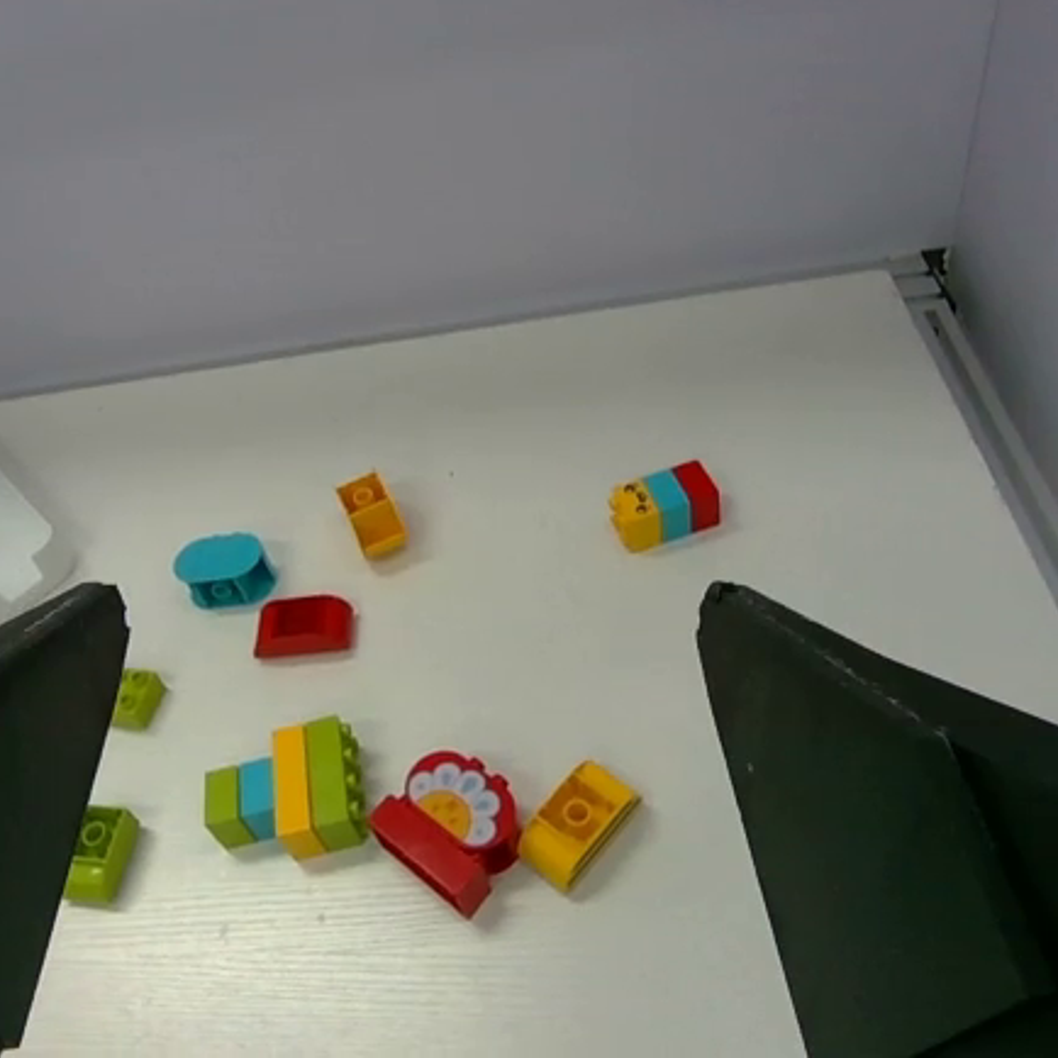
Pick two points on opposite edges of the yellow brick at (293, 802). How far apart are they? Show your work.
Physical size ≈ 6.8 cm
Edges: (281, 728), (302, 856)
Apparent size = √((302 − 281)² + (856 − 728)²) = 130 px
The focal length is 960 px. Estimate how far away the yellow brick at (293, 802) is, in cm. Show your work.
Depth = focal length × physical size / apparent size = 960 × 6.8 / 130 = 50.2 cm
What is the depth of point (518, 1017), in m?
0.436
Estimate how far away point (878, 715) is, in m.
0.091
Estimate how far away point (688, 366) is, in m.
0.709
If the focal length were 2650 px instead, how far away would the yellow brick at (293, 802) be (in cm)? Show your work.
Depth = focal length × physical size / apparent size = 2650 × 6.8 / 130 = 138.6 cm
